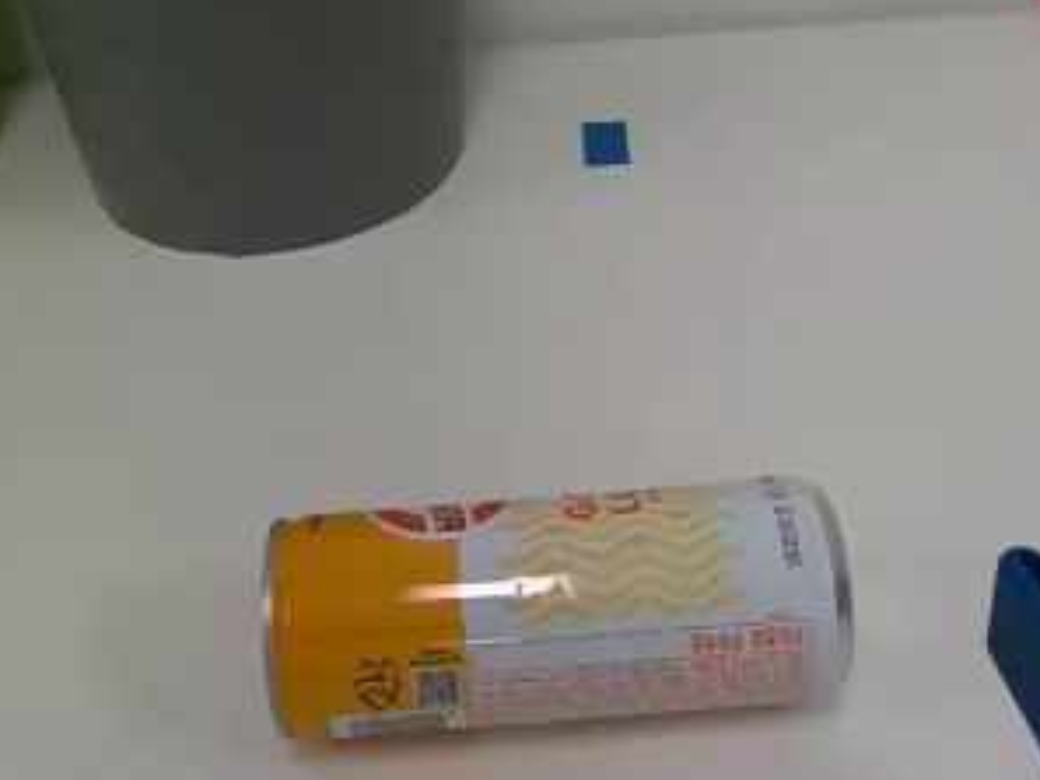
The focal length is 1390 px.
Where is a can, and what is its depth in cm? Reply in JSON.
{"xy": [558, 610], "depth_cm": 31.0}
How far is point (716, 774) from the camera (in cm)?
32.0
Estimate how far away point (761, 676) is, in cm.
31.3
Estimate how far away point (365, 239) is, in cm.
53.0
